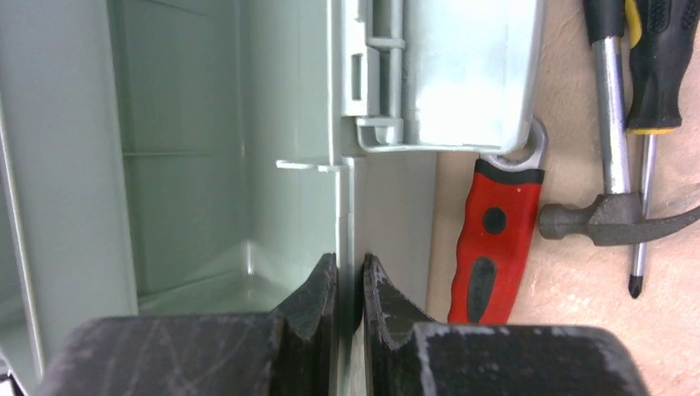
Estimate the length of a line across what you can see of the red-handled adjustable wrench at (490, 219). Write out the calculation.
Actual size ≈ 3.4 cm
Endpoints: (465, 214), (533, 228)
Apparent size = sqrt((533 - 465)^2 + (228 - 214)^2) = 69 px
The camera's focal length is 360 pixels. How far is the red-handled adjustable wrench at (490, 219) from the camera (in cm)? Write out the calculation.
Depth = focal length * actual size / apparent size = 360 * 3.4 / 69 = 17.7 cm
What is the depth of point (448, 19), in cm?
10.6
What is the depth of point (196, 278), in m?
0.249
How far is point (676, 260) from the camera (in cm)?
15.2
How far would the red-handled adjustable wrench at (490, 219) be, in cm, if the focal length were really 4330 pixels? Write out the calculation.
Depth = focal length * actual size / apparent size = 4330 * 3.4 / 69 = 213.4 cm
